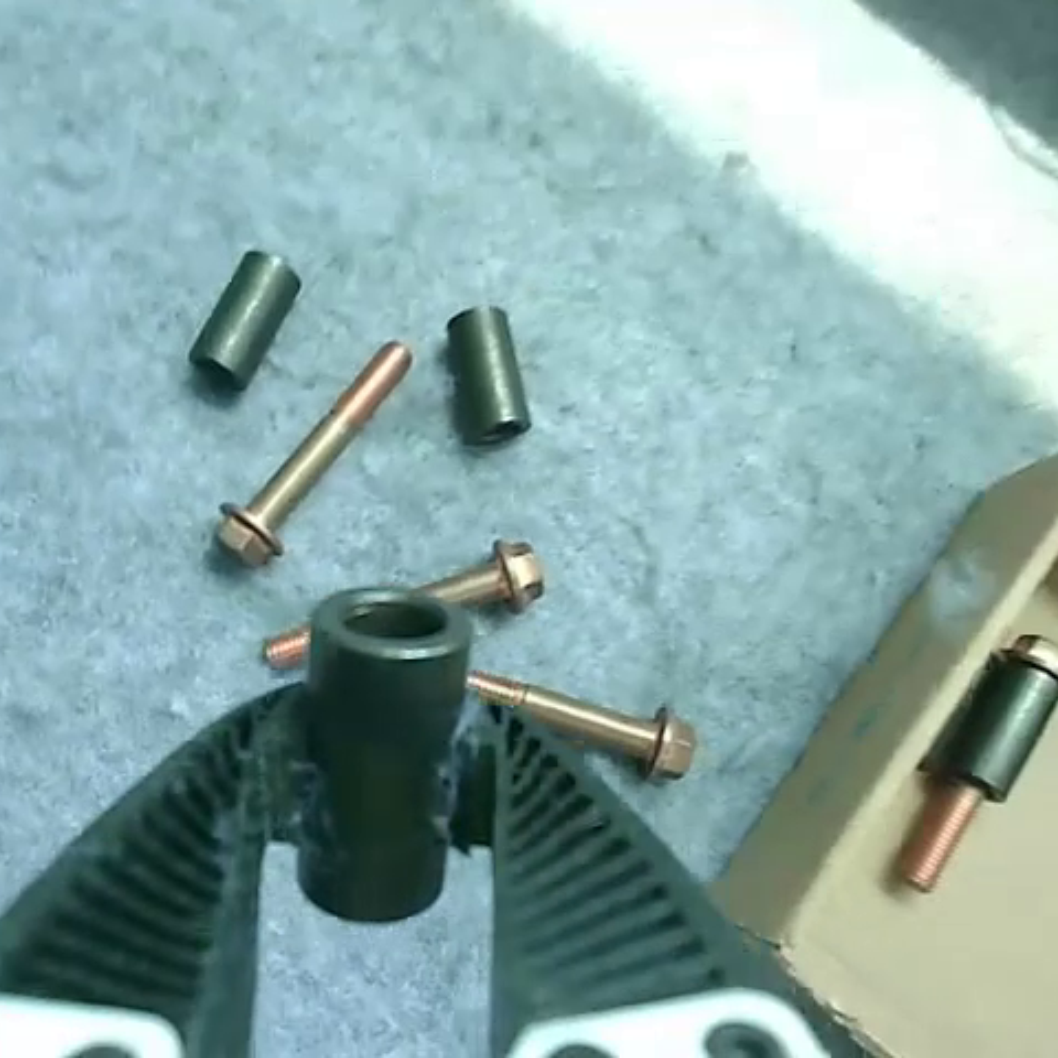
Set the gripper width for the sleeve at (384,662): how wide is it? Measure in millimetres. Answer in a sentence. The true width of the sleeve at (384,662) is 16 mm.
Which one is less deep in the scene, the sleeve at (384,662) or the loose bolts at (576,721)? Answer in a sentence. In this photo, of the sleeve at (384,662) and the loose bolts at (576,721), the one closer to the camera is the sleeve.
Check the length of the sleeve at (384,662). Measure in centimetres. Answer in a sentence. The longest side of the sleeve at (384,662) is approximately 3.9 cm.
